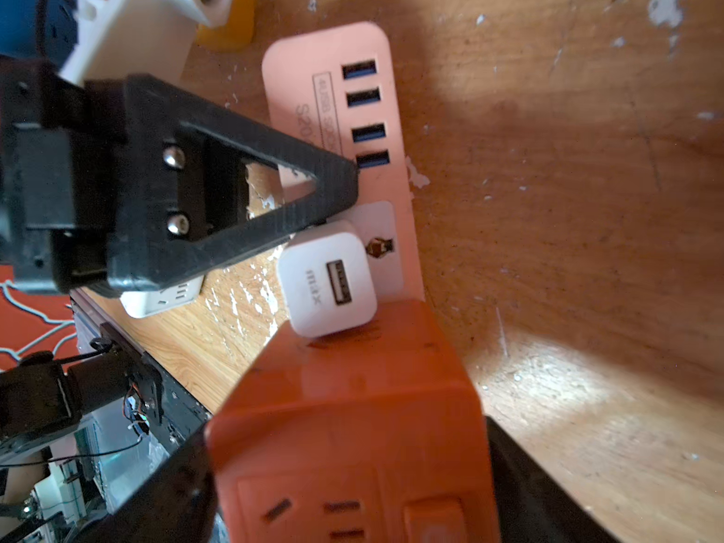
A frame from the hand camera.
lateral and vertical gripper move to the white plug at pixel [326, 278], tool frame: left 0.7 centimeters / up 3.9 centimeters
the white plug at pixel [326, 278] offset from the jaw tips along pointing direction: 2.1 centimeters
